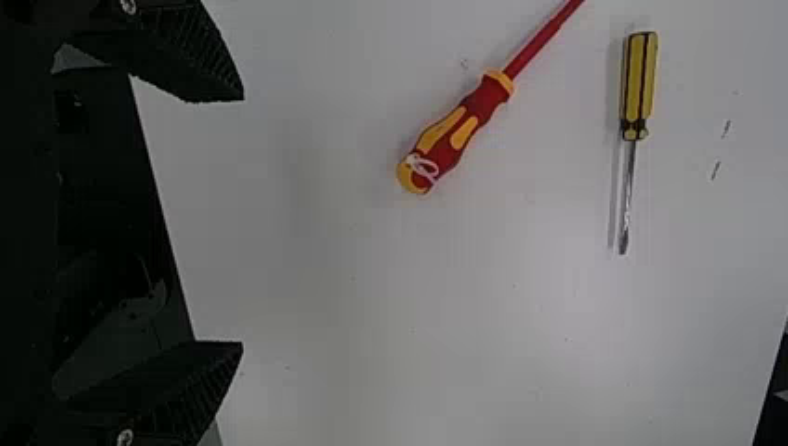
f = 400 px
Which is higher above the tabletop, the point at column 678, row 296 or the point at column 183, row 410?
The point at column 183, row 410.
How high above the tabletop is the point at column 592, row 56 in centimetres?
Approx. 0.0 centimeters.
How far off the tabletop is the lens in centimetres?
Approx. 28.2 centimeters.
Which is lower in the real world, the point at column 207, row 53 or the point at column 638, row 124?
The point at column 638, row 124.
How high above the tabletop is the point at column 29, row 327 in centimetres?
Approx. 19.5 centimeters.
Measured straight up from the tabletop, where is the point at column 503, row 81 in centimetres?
Approx. 2.2 centimeters.
